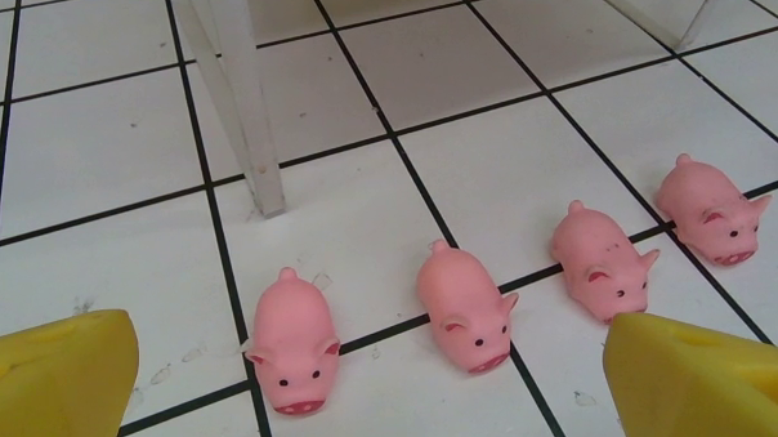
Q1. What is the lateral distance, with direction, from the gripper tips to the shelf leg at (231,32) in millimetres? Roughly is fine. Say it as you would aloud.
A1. Forty-six millimetres left.

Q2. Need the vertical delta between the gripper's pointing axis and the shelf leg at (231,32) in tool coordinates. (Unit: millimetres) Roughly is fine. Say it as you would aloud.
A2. Thirty-two millimetres up.

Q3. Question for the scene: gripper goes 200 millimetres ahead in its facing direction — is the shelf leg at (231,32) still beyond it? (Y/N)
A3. N.

